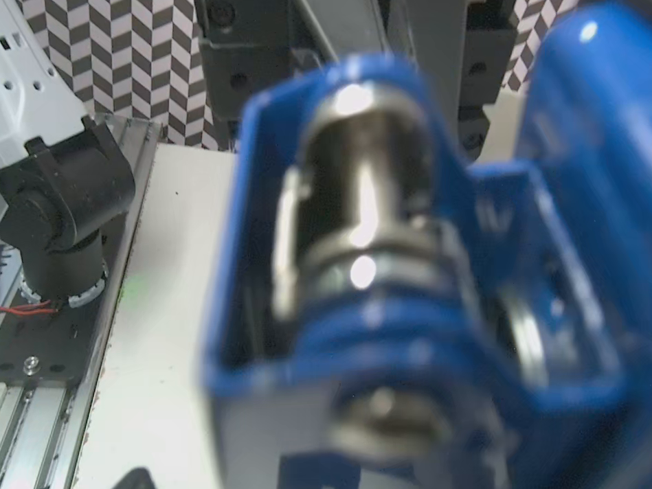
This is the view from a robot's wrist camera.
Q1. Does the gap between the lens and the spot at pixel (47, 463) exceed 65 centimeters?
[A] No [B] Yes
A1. A

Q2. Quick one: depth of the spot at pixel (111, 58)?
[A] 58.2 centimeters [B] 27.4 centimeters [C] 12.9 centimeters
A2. A

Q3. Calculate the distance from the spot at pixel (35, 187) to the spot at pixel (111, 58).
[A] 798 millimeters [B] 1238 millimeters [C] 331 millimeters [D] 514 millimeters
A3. C

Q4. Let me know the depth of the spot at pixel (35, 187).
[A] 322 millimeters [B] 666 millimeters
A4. A

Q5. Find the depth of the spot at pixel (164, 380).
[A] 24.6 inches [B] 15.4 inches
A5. B

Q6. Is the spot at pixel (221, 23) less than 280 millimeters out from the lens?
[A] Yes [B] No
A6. A

